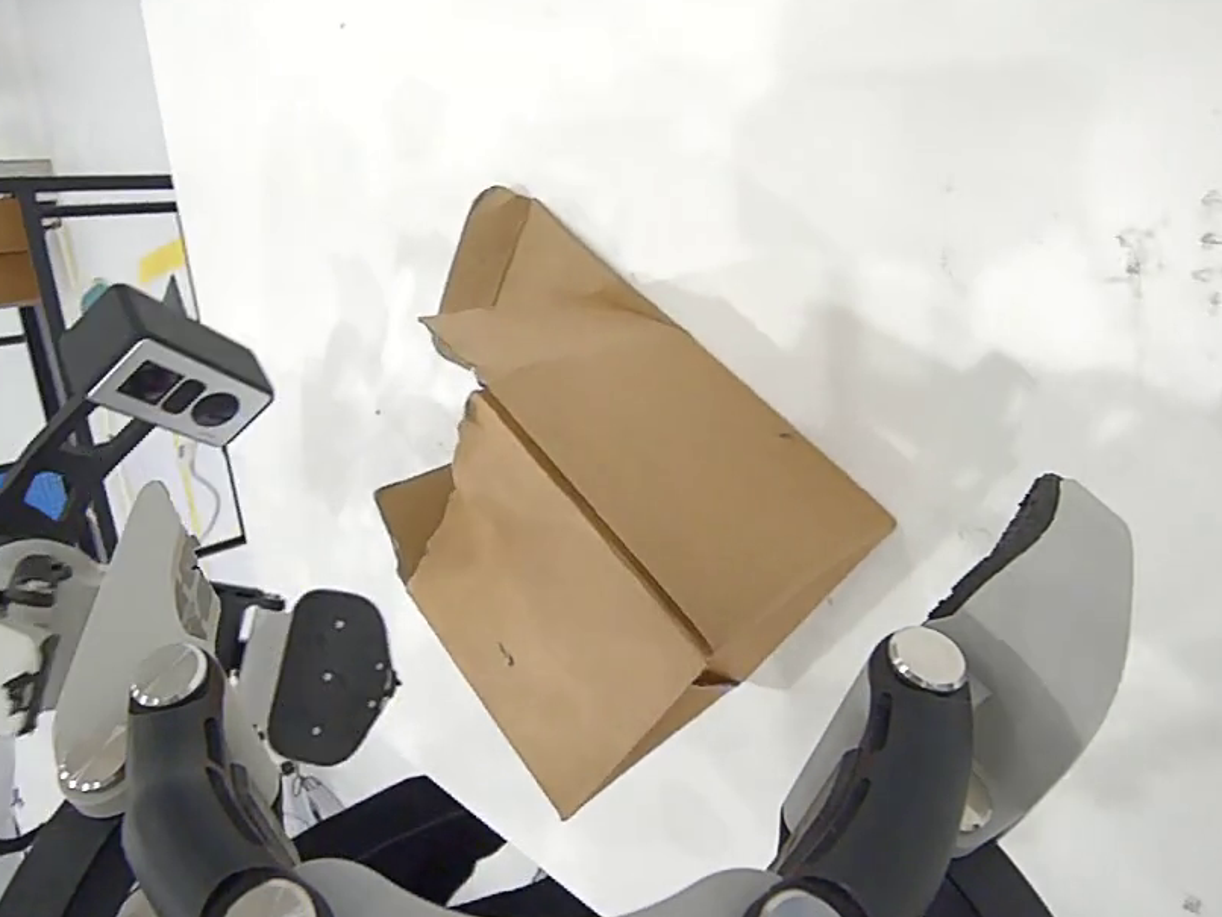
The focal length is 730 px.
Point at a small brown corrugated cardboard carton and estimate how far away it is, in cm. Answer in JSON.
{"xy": [626, 528], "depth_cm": 14.6}
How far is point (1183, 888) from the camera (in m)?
0.148
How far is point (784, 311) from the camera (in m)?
0.194
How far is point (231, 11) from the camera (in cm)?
40.8
